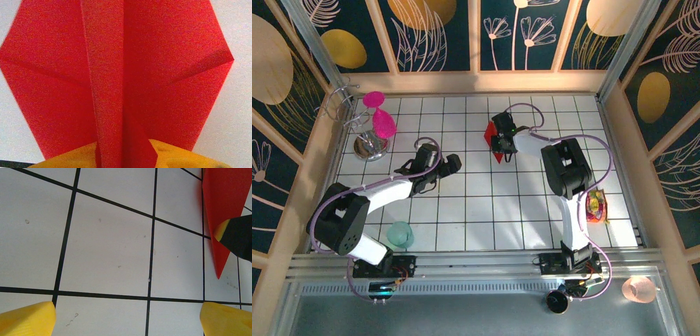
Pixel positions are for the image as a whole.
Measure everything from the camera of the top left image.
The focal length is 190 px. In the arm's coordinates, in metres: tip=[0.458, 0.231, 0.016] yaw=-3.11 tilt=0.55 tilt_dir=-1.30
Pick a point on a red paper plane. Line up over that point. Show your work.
Red paper plane: at (159, 45)
Where the gripper would land: (126, 148)
Error right in the picture ≈ 0.019 m
Error up in the picture ≈ 0.050 m
Picture right, in the arm's axes = (cos(yaw), sin(yaw)) = (cos(-3.11), sin(-3.11)) = (-1.000, -0.032)
Picture up, in the arm's axes = (-sin(yaw), cos(yaw)) = (0.032, -1.000)
Move = error right × picture right + error up × picture up = 0.019 × (-1.000, -0.032) + 0.050 × (0.032, -1.000) = (-0.017, -0.051) m
Goal = tip + move = (0.458, 0.231) + (-0.017, -0.051) = (0.441, 0.180) m
Length of the move = √((-0.017)² + (-0.051)²) = 0.054 m
Lined up already (within 0.02 m)? 0.054 ≥ 0.02, so no
